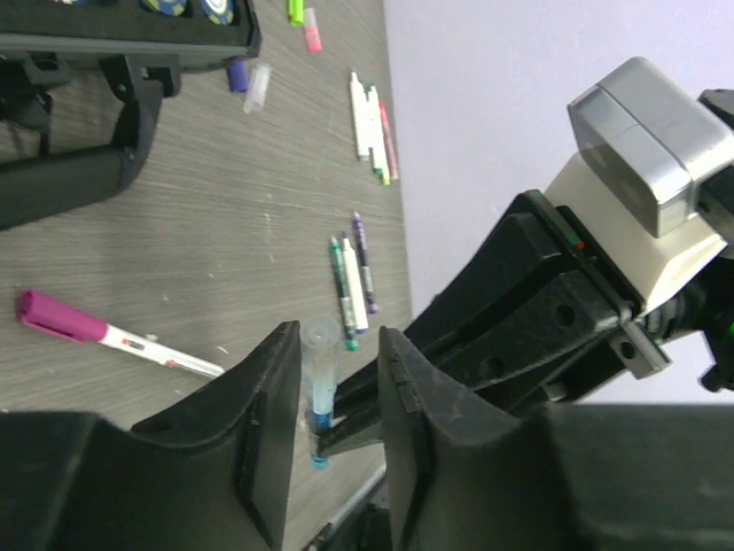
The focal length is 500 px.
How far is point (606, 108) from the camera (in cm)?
14.0
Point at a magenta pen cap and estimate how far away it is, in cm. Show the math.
Pixel: (51, 316)
Opposite edges: (19, 302), (100, 339)
Size in the image = √((100 - 19)² + (339 - 302)²) = 89 px
Real size ≈ 4.0 cm
Distance from the camera = focal length × real size / size in the image = 500 × 4.0 / 89 = 22.5 cm
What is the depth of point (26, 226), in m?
0.218
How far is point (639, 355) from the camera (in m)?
0.164
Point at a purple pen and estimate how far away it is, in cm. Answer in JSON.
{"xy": [358, 220], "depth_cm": 56.5}
